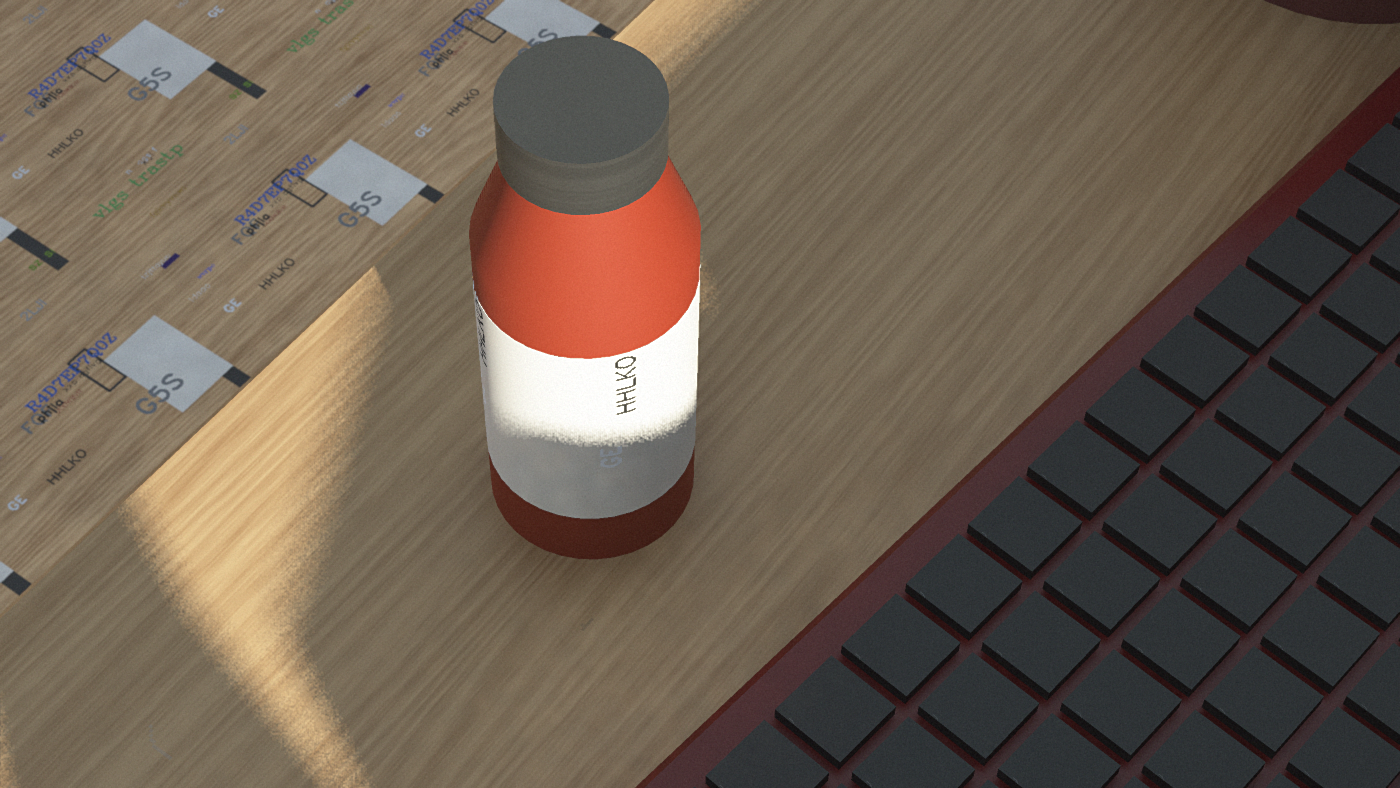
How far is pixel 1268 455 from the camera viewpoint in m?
0.49

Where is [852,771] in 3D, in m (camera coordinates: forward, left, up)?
(0.444, -0.028, -0.070)

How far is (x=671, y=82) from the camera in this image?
0.57 metres

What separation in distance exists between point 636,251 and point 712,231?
0.397 ft

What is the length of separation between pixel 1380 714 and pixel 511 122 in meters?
0.20

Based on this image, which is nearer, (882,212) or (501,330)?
(501,330)

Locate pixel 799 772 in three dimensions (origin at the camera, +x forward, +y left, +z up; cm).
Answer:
(44.1, -1.8, -6.9)

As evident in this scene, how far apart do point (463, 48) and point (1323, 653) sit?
1.26 m

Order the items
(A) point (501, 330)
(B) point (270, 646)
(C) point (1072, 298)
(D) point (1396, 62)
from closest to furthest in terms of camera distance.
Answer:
(A) point (501, 330), (B) point (270, 646), (C) point (1072, 298), (D) point (1396, 62)

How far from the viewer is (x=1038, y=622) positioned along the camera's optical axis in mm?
461

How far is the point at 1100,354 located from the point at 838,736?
109 mm

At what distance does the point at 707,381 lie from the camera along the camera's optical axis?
0.52 meters

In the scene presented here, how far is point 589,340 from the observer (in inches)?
16.91

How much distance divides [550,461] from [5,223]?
3.860ft

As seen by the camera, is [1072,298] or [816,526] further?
[1072,298]

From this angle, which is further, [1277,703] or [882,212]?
[882,212]

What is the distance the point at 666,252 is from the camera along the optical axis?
425mm

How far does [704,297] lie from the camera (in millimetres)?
529

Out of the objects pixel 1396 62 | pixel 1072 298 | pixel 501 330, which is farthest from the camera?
pixel 1396 62

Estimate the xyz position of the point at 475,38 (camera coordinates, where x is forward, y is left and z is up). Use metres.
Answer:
(1.661, 0.155, 0.245)

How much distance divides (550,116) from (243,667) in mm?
135

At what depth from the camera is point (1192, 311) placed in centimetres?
51.1

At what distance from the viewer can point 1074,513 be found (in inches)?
18.87
